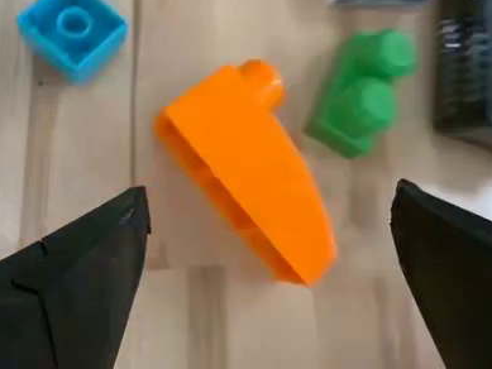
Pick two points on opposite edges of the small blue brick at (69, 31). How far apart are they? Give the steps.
Physical size ≈ 3.4 cm
Endpoints: (44, 57), (102, 0)
Apparent size = √((102 − 44)² + (57 − 0)²) = 81 px
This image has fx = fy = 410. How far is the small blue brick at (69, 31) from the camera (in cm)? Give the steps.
Distance = focal length × physical size ÷ apparent size = 410 × 3.4 ÷ 81 = 17.2 cm
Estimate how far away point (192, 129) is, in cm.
17.0
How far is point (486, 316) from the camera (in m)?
0.08
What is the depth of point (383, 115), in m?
0.20
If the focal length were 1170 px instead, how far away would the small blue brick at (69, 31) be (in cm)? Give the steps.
Distance = focal length × physical size ÷ apparent size = 1170 × 3.4 ÷ 81 = 49.1 cm
